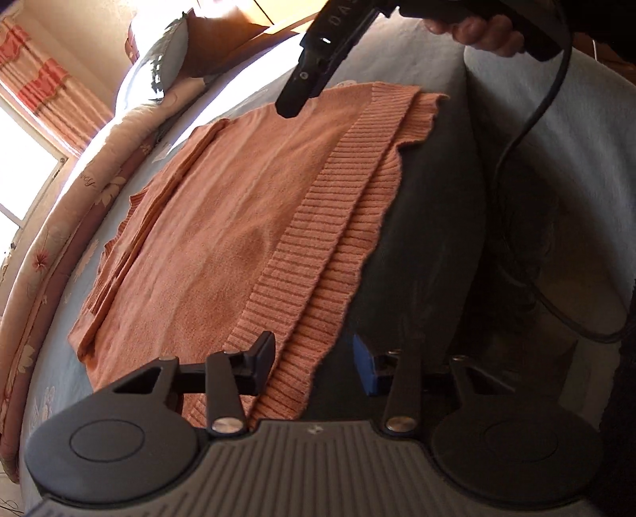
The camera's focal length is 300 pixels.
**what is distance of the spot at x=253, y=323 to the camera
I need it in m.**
Roughly 0.203 m from the viewpoint.

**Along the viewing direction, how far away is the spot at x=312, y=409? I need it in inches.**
It's roughly 6.1 in from the lens.

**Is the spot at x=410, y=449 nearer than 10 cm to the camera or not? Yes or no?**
yes

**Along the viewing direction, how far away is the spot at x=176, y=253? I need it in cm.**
31.3 cm, roughly.

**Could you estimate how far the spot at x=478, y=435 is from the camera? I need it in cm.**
I'd say 4.8 cm.

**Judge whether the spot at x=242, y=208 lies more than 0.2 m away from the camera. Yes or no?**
yes

